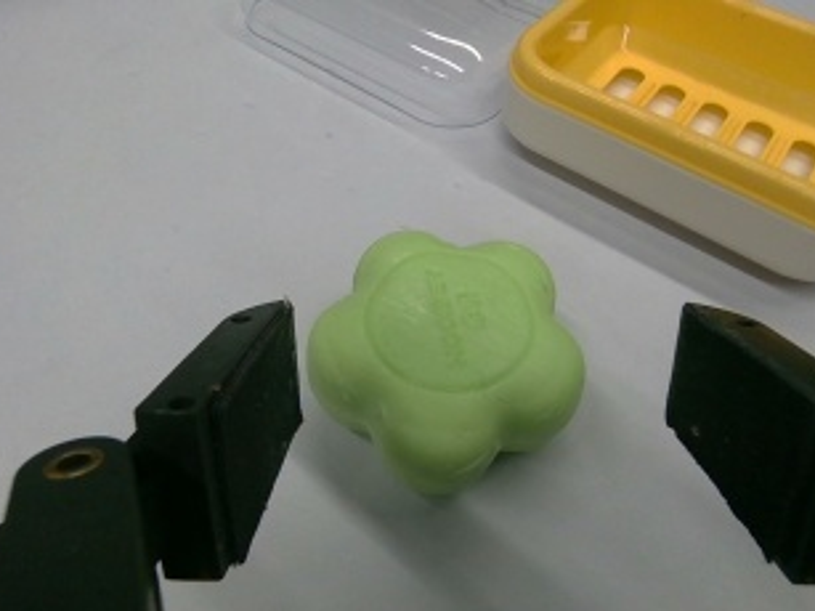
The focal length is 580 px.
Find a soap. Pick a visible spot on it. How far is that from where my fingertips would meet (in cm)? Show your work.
Where the fingertips would meet: at (479, 362), depth ≈ 11.2 cm
Soap: at (444, 357), depth ≈ 12.5 cm
Ahead = object depth - fingertip depth = 12.5 - 11.2 = 1.3 cm
Right of the fingertips ≈ -0.6 cm
Down from the fingertips ≈ 0.0 cm
Distance = sqrt(ahead^2 + right^2 + down^2) = sqrt(1.3^2 + (-0.6)^2 + 0.0^2) = 1.4 cm
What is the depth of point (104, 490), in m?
0.061
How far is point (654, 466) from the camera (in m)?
0.150
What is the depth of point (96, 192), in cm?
19.5
